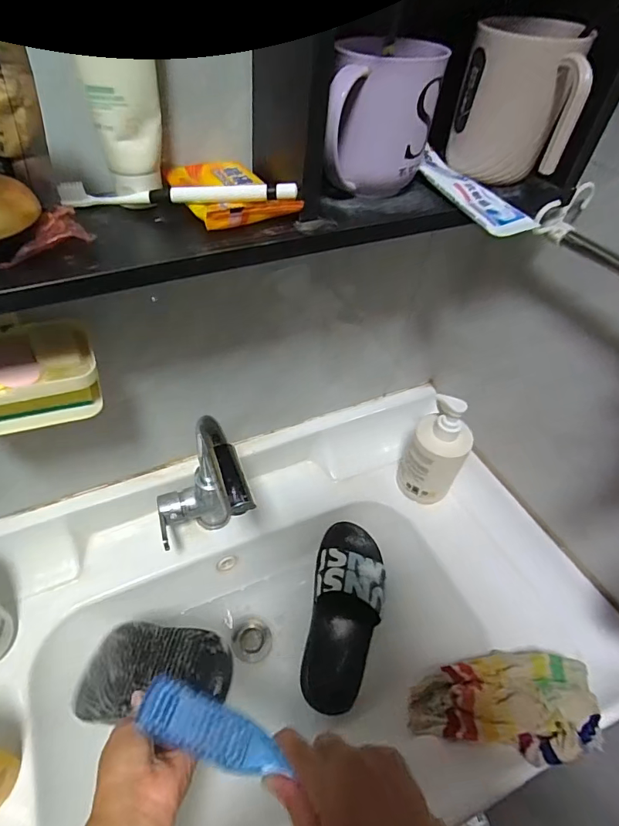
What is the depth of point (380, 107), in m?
0.31
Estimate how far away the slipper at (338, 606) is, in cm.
63.0
